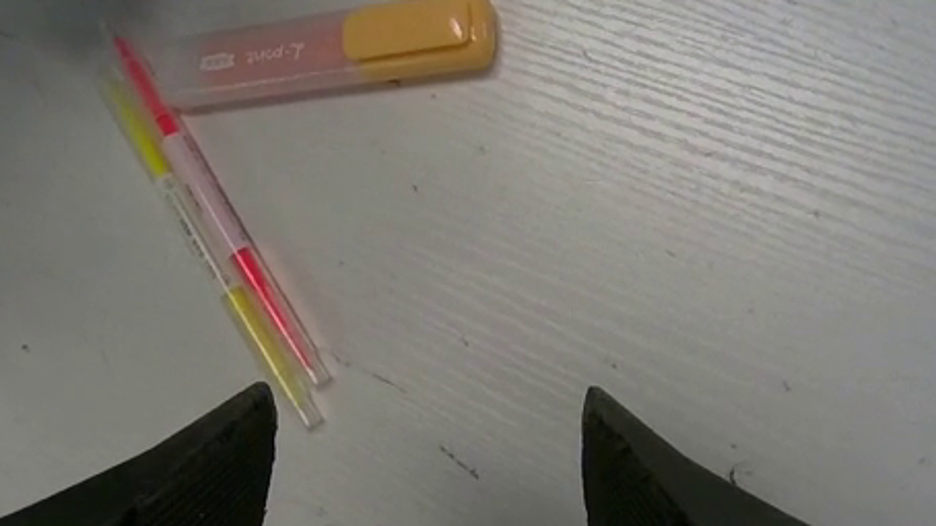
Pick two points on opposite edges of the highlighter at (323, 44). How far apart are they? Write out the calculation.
Actual size ≈ 2.3 cm
Edge pixels: (319, 14), (330, 90)
Size in the image = √((330 - 319)² + (90 - 14)²) = 77 px
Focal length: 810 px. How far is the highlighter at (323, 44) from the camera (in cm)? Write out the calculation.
Depth = focal length · actual size / size in the image = 810 · 2.3 / 77 = 24.2 cm
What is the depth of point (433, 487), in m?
0.263
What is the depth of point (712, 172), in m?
0.233
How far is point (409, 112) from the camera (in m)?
0.260
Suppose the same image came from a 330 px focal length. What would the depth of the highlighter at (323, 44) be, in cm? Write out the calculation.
Depth = focal length · actual size / size in the image = 330 · 2.3 / 77 = 9.9 cm
